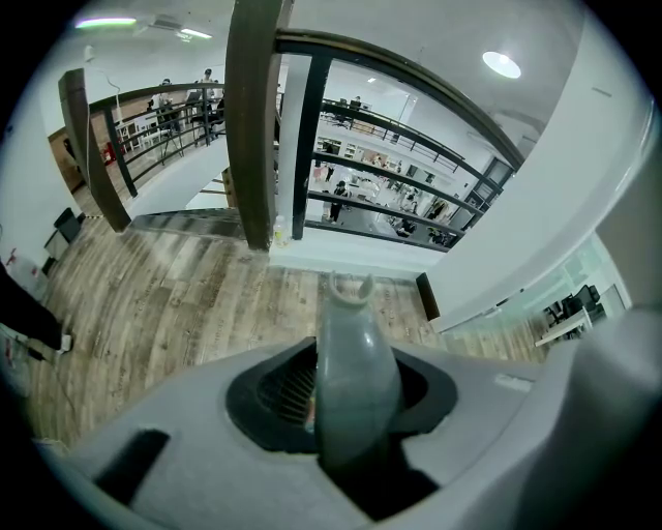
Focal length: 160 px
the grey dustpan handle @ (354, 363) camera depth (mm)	76
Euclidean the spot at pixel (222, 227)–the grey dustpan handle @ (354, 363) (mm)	1286
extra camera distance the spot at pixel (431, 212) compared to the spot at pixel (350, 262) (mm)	5435
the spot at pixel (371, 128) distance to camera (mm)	4244
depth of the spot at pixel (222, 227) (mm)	993
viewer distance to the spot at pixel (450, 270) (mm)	833
